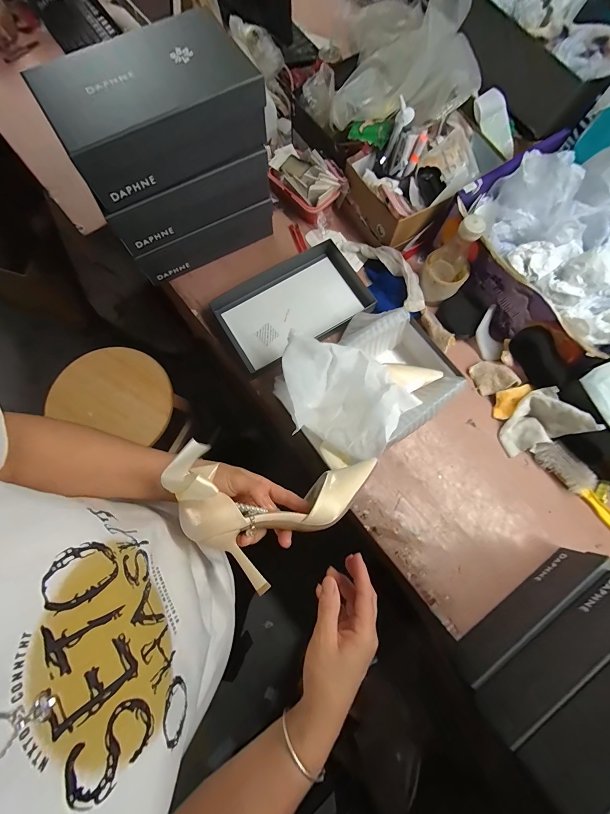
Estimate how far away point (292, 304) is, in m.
0.660
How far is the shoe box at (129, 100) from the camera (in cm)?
49.4
